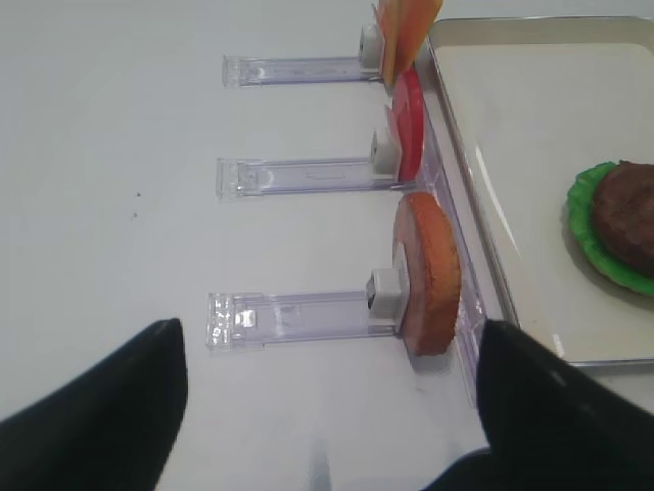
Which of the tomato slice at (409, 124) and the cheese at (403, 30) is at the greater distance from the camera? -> the cheese
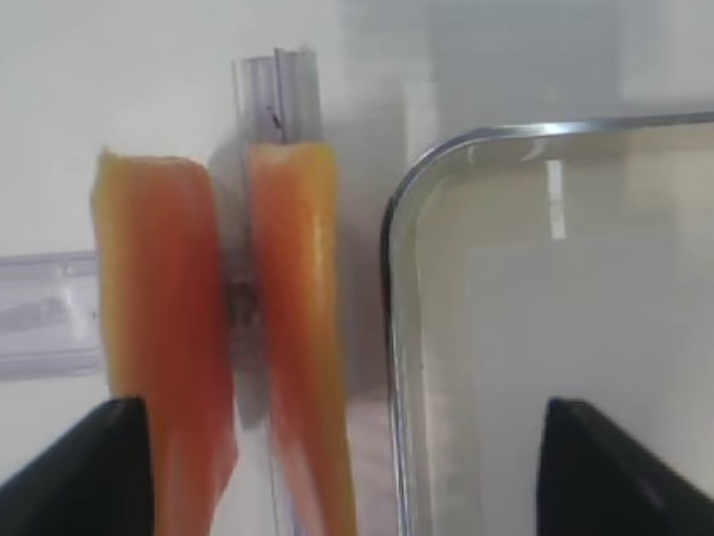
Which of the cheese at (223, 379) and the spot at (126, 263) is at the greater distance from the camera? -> the cheese at (223, 379)
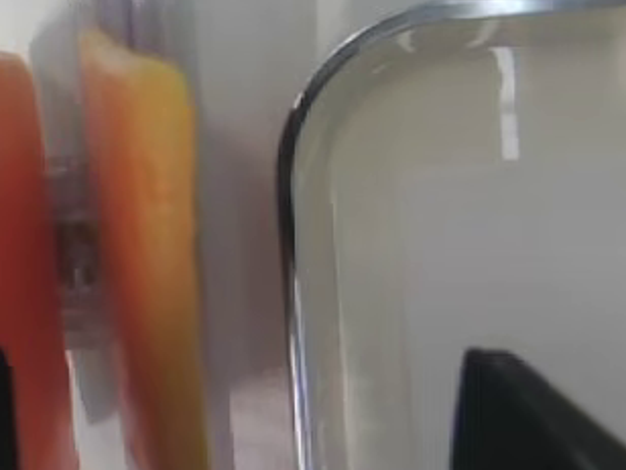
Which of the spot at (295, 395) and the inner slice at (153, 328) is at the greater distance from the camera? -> the spot at (295, 395)
